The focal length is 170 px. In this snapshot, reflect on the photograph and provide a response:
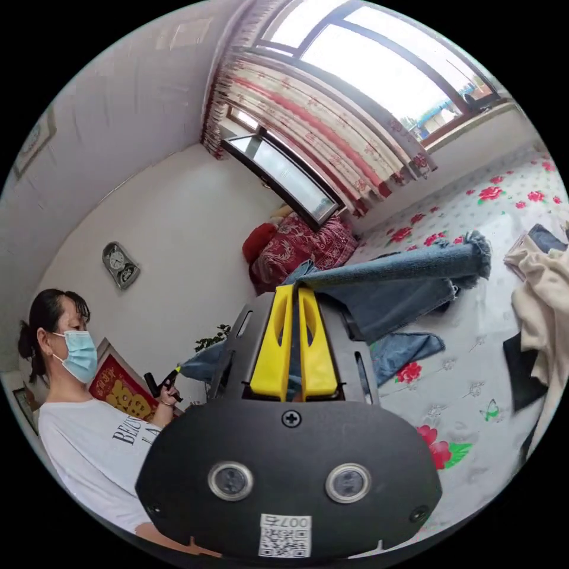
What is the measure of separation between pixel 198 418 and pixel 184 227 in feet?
5.955

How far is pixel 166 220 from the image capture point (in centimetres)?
134.7

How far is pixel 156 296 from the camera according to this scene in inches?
49.63

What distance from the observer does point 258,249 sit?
4.733 ft

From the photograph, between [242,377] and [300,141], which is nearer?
[242,377]

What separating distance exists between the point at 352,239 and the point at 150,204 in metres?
2.130

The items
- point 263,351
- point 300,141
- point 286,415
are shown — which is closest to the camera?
point 286,415

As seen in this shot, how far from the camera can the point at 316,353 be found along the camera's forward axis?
2.77 inches

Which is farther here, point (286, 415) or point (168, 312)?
point (168, 312)

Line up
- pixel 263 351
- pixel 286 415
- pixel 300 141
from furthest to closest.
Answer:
pixel 300 141
pixel 263 351
pixel 286 415

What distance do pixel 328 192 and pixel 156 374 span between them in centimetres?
242.2

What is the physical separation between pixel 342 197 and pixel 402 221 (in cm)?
58.8

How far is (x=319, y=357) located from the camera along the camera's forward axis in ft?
0.225

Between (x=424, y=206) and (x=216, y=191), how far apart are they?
6.595 feet

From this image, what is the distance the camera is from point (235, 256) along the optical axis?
1.584m

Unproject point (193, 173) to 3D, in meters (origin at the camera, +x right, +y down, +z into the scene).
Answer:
(-1.057, -1.351, 1.475)

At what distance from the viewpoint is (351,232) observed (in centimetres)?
155.3

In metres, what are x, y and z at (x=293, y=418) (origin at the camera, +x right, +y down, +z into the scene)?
(0.003, 0.043, 0.046)

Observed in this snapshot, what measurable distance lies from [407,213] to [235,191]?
1756 millimetres

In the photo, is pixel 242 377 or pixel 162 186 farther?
pixel 162 186

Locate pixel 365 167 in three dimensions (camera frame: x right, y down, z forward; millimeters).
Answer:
(672, -1011, 1055)

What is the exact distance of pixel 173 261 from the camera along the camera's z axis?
1354 millimetres

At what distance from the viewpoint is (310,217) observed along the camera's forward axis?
1.406m
